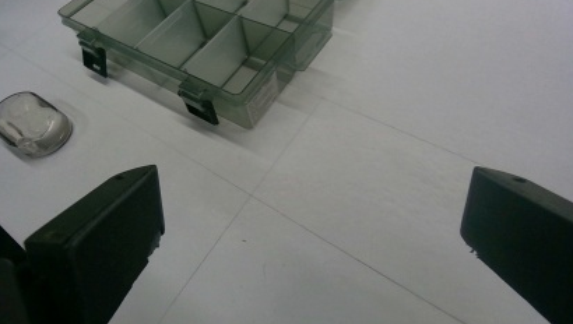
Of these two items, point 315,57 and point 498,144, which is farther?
point 315,57

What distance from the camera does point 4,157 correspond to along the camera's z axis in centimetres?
23.4

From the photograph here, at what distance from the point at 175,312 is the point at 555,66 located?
31.0 cm

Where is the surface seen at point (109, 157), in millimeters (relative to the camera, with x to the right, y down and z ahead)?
(-132, -4, 224)

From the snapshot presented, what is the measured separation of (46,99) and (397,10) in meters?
0.319

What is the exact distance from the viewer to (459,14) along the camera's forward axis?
26.1 cm

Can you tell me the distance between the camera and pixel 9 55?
0.968ft

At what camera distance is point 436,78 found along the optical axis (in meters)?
0.230

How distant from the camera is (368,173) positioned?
199mm

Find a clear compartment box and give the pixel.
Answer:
(204, 45)

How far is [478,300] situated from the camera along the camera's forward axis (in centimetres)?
15.9

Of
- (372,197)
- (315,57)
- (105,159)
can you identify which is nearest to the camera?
(372,197)

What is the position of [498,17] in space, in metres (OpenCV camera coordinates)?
(0.178, -0.122, 0.255)

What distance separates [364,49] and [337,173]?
0.385 feet

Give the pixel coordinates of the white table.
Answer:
(379, 203)

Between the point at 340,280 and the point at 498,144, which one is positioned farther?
the point at 498,144

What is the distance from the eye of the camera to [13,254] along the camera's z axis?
19.4 cm

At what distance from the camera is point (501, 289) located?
0.161m

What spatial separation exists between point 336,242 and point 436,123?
11.1 cm
